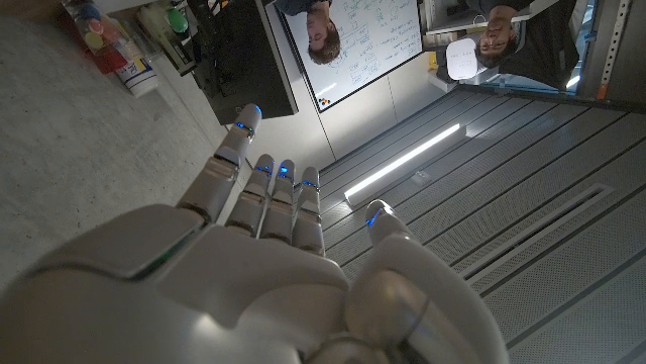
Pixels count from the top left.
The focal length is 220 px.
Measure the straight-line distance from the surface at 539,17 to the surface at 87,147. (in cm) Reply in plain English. Straight-line distance, the surface at 539,17 to the surface at 87,147: 288 cm.
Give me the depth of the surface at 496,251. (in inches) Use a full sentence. From where the picture was taken, the surface at 496,251 is about 50 in away.
